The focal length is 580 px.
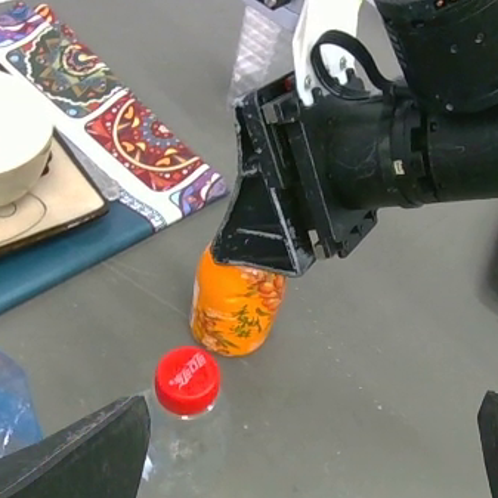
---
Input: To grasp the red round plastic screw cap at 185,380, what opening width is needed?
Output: 2.9 cm.
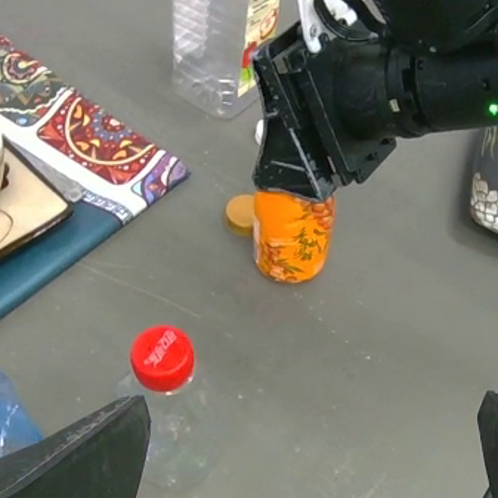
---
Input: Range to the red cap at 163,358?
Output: 27.3 cm.
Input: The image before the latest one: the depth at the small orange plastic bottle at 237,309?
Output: 40.2 cm.
